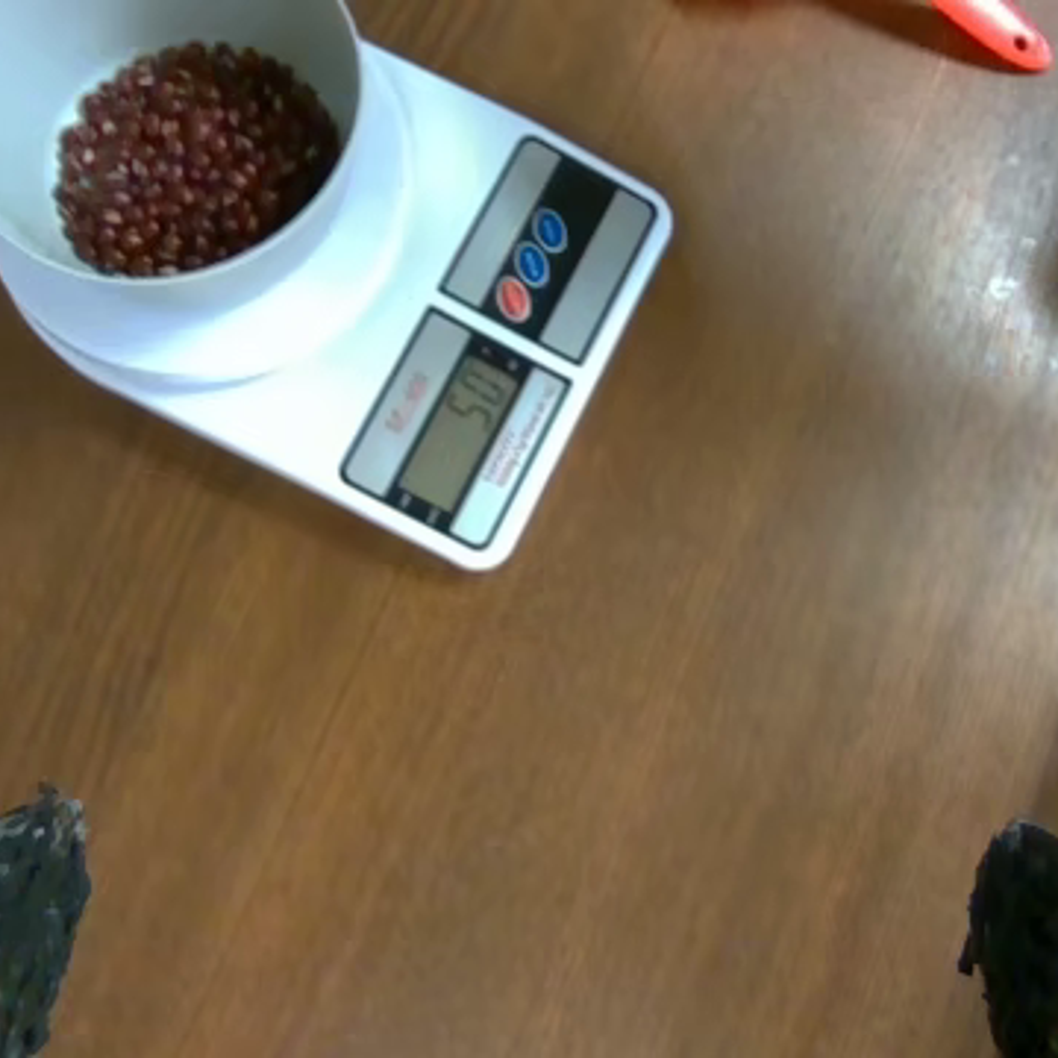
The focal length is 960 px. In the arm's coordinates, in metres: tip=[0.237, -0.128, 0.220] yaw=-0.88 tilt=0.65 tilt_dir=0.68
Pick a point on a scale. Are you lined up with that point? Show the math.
Scale: pixel (436, 336)
Going straight down, the gripper lands at: (534, 762)
Offset right in the picture ≈ -0.035 m
Offset up in the picture ≈ 0.142 m
Picture right, in the arm's axes = (cos(yaw), sin(yaw)) = (cos(-0.88), sin(-0.88)) = (0.637, -0.771)
Picture up, in the arm's axes = (-sin(yaw), cos(yaw)) = (0.771, 0.637)
Move = offset right × picture right + offset up × picture up = -0.035 × (0.637, -0.771) + 0.142 × (0.771, 0.637) = (0.087, 0.117) m
Goal = tip + move = (0.237, -0.128) + (0.087, 0.117) = (0.324, -0.011) m
Length of the move = √(0.087² + 0.117²) = 0.146 m
Lined up (within 0.02 m)? 0.146 ≥ 0.02, so no
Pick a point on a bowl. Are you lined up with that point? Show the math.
Bowl: pixel (30, 48)
Going straight down, the gripper lands at: (534, 762)
Offset right in the picture ≈ -0.156 m
Offset up in the picture ≈ 0.213 m
Picture right, in the arm's axes = (cos(yaw), sin(yaw)) = (cos(-0.88), sin(-0.88)) = (0.637, -0.771)
Picture up, in the arm's axes = (-sin(yaw), cos(yaw)) = (0.771, 0.637)
Move = offset right × picture right + offset up × picture up = -0.156 × (0.637, -0.771) + 0.213 × (0.771, 0.637) = (0.065, 0.256) m
Goal = tip + move = (0.237, -0.128) + (0.065, 0.256) = (0.302, 0.128) m
Length of the move = √(0.065² + 0.256²) = 0.264 m
Lined up (within 0.02 m)? 0.264 ≥ 0.02, so no
